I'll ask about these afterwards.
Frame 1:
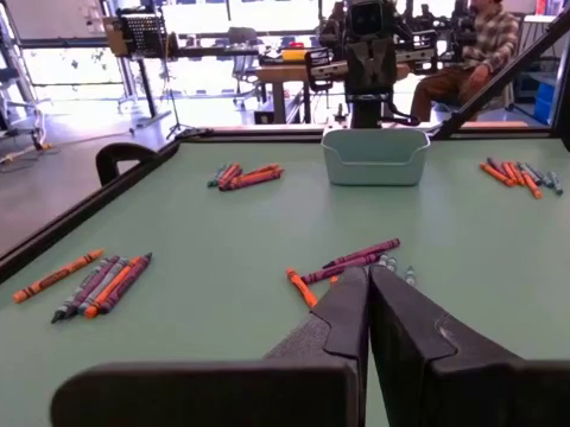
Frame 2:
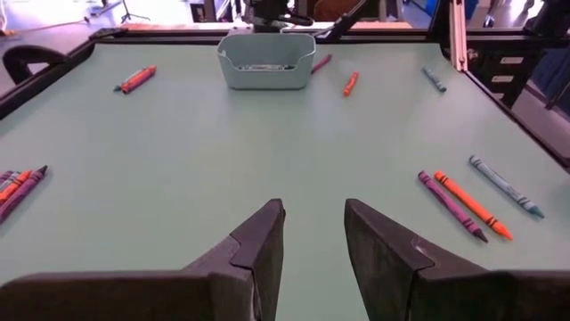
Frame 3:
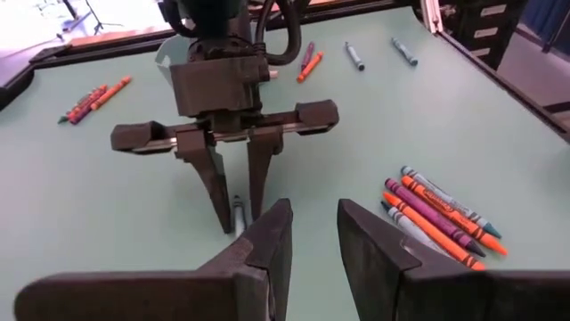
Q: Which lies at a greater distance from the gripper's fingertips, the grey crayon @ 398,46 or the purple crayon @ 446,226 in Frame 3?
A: The grey crayon
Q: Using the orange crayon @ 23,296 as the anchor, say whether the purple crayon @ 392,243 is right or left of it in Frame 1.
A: Right
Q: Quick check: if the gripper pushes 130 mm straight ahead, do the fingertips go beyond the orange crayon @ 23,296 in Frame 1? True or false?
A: False
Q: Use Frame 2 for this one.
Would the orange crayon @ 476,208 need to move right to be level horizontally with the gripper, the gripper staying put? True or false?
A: False
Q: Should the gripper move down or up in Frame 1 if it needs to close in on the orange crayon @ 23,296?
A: Down
